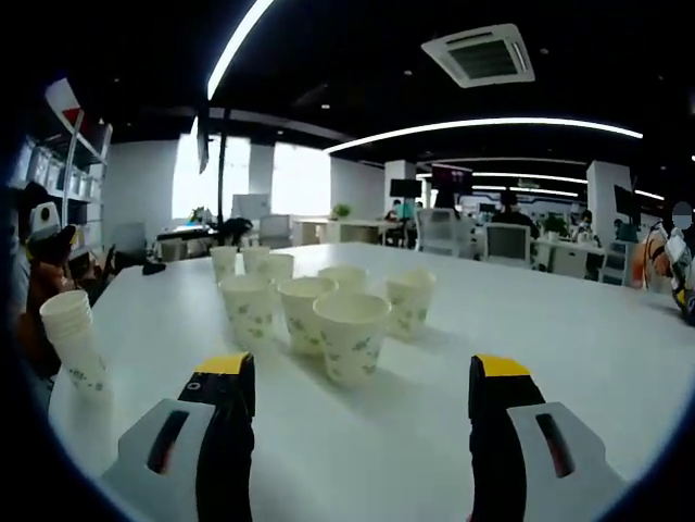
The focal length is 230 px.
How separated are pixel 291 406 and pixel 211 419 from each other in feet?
0.444

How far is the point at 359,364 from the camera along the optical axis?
0.188 meters

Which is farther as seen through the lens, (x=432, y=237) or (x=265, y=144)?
(x=265, y=144)

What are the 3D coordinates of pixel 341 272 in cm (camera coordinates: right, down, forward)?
(-2.4, 2.7, 33.3)

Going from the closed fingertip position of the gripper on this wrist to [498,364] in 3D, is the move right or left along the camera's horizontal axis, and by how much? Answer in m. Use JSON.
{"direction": "right", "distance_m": 0.057}

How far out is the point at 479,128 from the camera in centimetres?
349.7

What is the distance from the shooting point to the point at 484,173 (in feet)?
17.605

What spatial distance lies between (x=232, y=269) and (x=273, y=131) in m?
5.086

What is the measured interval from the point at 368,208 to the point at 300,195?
7.020 ft

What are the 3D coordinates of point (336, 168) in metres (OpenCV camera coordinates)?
(-0.597, -2.338, 5.962)

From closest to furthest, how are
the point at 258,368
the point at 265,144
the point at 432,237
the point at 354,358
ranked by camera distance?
the point at 354,358 < the point at 258,368 < the point at 432,237 < the point at 265,144

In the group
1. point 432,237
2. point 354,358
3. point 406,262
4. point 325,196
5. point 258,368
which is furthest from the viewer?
point 325,196

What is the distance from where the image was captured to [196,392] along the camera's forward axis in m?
0.064

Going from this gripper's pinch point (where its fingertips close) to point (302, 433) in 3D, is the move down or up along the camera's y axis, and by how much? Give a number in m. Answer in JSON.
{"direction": "down", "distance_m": 0.088}

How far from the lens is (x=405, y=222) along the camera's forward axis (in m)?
3.974

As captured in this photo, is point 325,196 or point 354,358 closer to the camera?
point 354,358

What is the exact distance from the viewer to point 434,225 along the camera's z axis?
2.079 metres

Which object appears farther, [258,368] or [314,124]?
[314,124]

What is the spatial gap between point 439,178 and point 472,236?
2.872ft

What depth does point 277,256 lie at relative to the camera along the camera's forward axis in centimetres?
42.1

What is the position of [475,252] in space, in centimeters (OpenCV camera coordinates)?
(120.8, -1.0, 216.2)

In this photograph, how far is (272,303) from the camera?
0.268 meters

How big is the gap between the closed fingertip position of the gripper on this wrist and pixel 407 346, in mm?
172

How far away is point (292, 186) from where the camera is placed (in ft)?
17.629

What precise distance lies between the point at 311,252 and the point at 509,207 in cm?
184.2

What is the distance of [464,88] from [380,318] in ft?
10.956

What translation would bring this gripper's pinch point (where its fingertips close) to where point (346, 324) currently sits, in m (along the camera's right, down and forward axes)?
(-0.020, 0.000, 0.048)
